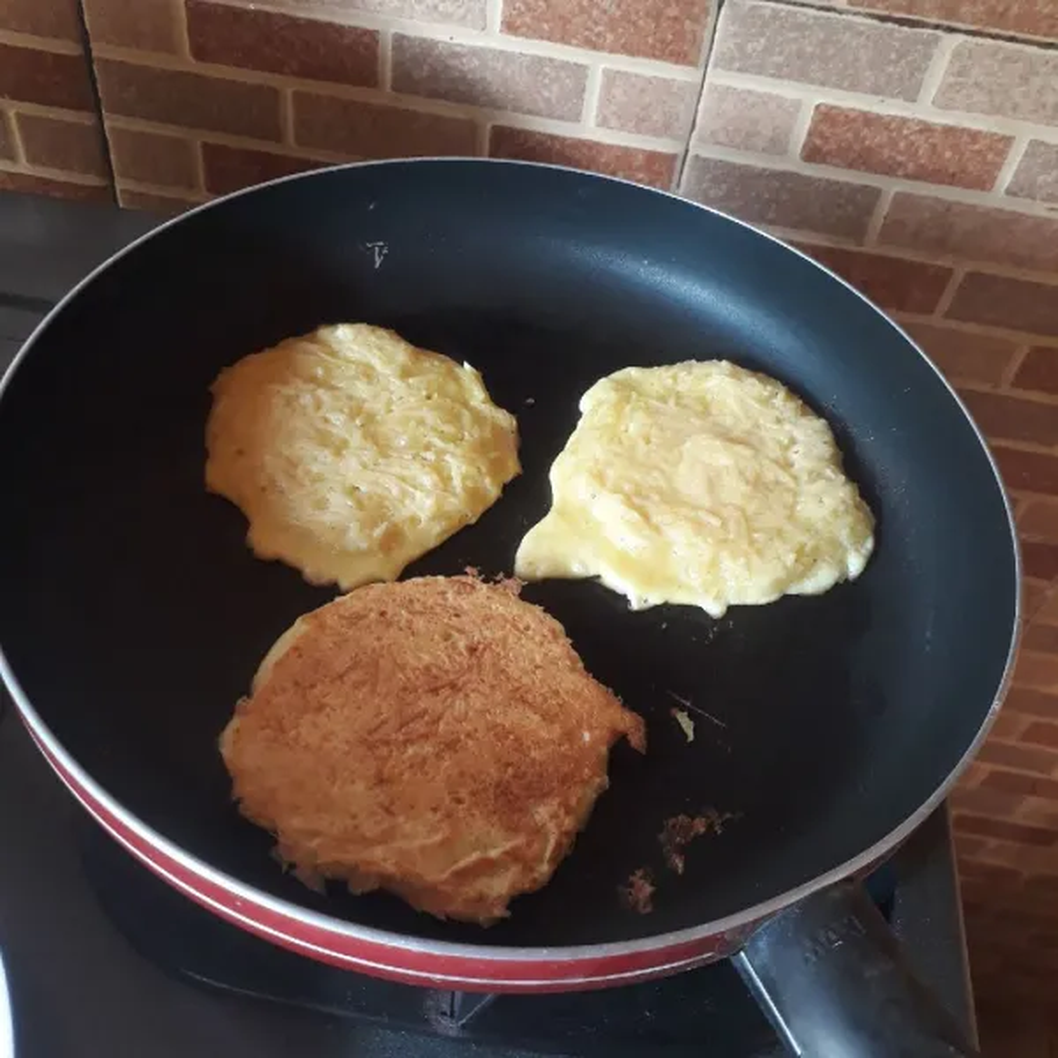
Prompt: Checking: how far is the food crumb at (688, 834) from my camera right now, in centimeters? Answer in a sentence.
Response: The camera is separated from the food crumb at (688, 834) by 43.1 centimeters.

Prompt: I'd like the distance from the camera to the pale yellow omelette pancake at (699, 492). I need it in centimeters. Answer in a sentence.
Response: The range from the camera to the pale yellow omelette pancake at (699, 492) is 49.2 centimeters.

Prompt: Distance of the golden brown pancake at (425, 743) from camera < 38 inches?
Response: Yep

